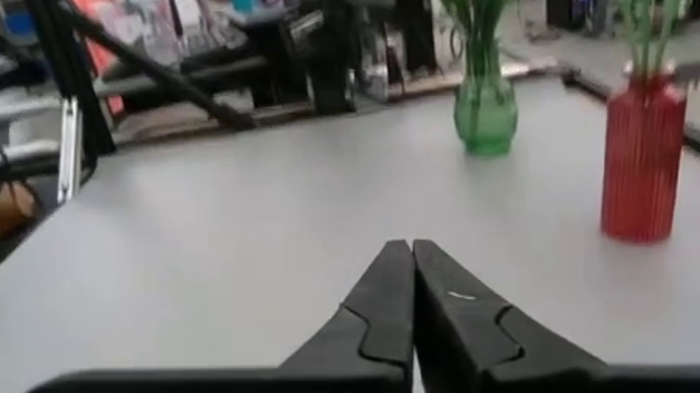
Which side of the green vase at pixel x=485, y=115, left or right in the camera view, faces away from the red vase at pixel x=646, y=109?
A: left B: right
A
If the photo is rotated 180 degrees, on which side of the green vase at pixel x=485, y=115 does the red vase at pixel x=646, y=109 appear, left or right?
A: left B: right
A
